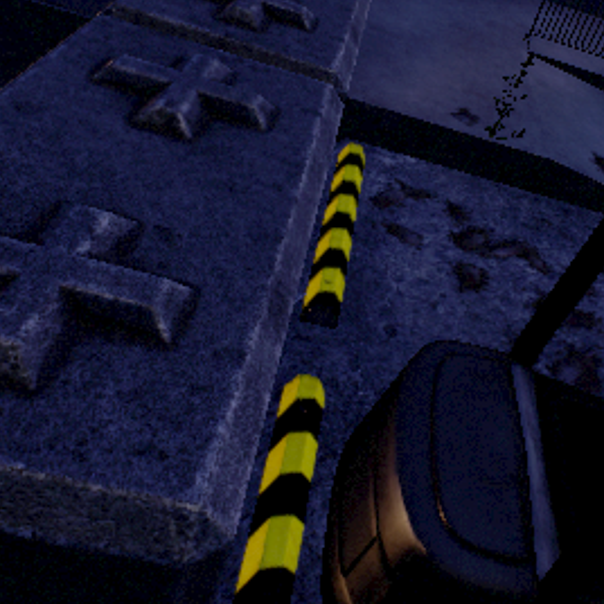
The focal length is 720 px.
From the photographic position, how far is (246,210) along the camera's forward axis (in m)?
1.96

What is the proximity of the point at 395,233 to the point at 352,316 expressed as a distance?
110 centimetres

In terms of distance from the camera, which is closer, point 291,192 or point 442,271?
point 291,192

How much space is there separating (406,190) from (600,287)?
179 centimetres

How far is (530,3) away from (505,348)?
25.8 ft

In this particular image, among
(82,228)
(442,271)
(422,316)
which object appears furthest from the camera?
(442,271)

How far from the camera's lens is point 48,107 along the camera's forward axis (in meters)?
2.12

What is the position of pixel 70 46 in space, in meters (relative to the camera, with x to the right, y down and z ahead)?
(-0.73, -0.85, 2.44)

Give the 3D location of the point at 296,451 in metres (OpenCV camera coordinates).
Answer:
(0.01, 0.70, 3.59)

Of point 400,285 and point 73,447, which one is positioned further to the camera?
point 400,285

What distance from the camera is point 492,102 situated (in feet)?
22.8

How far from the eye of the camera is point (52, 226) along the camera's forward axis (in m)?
1.69

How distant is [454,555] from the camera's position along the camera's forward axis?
7.08 ft

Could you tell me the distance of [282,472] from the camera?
137 inches

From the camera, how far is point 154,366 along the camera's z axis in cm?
149

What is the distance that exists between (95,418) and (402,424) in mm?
1341

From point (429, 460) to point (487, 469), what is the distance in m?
0.20

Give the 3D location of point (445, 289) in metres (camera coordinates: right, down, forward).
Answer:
(1.05, -0.11, 5.07)

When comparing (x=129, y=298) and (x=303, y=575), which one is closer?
(x=129, y=298)

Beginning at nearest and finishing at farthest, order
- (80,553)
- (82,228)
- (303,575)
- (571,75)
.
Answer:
(80,553), (82,228), (303,575), (571,75)

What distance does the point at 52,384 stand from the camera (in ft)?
4.65

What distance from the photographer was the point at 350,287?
191 inches

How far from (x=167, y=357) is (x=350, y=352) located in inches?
116
